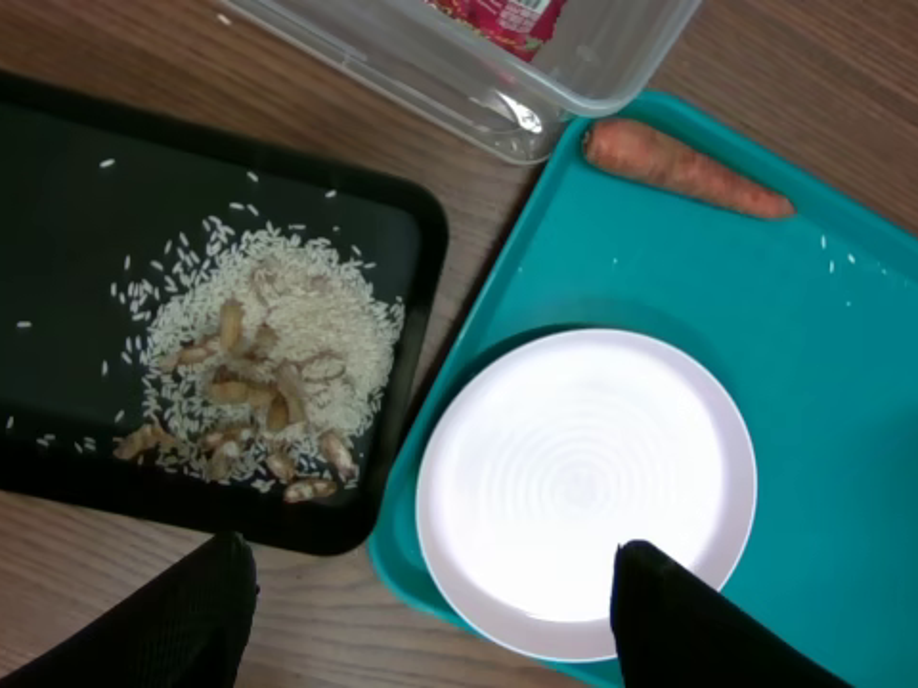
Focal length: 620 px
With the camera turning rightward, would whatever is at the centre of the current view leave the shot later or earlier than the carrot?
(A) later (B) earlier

B

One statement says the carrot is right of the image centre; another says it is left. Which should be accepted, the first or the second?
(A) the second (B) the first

B

